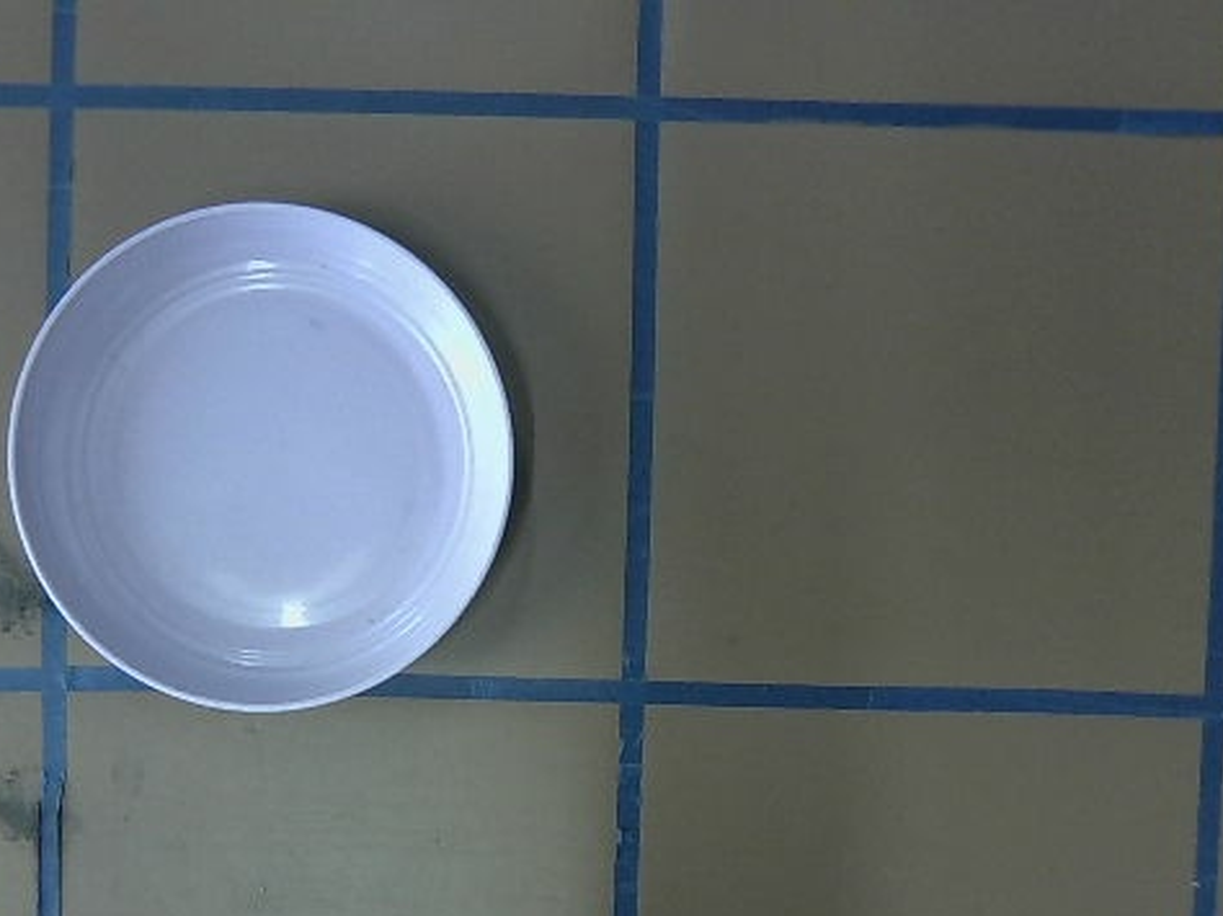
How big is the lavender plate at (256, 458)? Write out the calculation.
Physical span ≈ 19.8 cm
Opposite edges: (260, 202), (260, 710)
Apparent span = 710 - 202 = 508 px
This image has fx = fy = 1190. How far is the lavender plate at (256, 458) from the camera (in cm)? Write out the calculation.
Distance = focal length · physical span / apparent span = 1190 · 19.8 / 508 = 46.4 cm
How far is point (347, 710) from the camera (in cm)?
49.4
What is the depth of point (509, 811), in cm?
49.4
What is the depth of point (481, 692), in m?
0.493
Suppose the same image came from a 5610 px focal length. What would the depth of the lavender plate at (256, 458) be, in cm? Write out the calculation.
Distance = focal length · physical span / apparent span = 5610 · 19.8 / 508 = 218.7 cm
